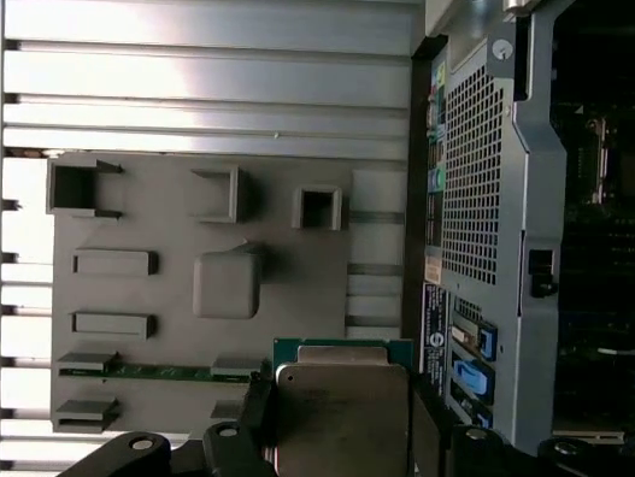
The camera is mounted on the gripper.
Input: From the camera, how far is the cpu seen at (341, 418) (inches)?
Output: 5.9
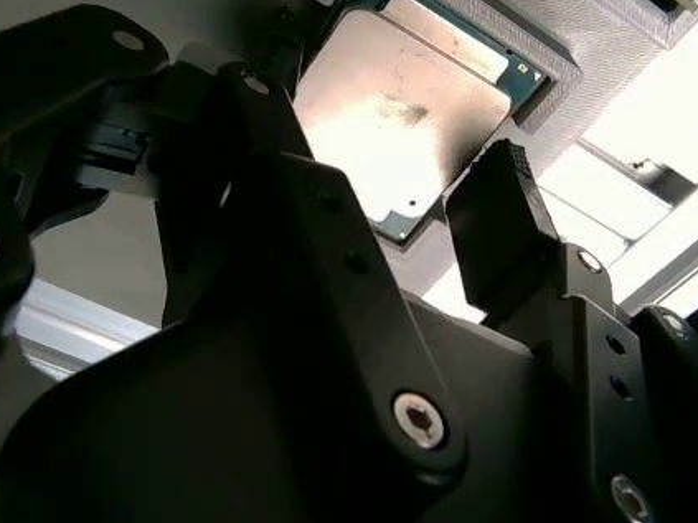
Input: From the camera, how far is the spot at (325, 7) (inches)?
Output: 5.2
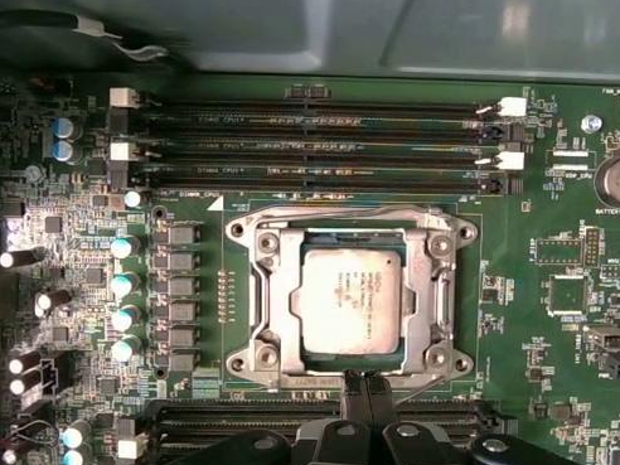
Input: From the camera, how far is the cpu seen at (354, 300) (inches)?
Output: 7.9
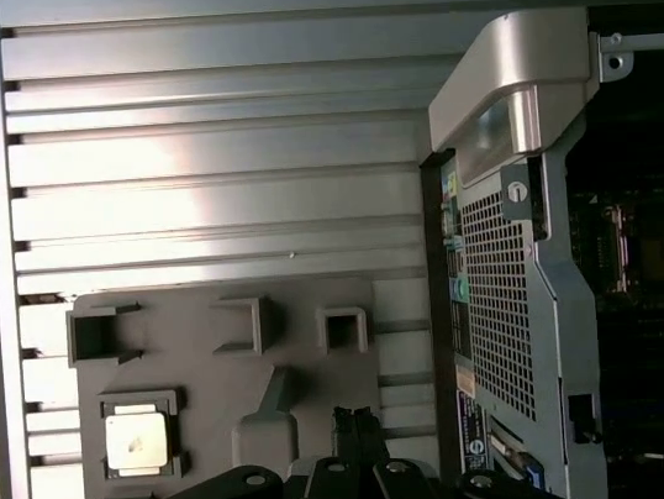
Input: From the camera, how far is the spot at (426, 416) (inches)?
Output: 14.2
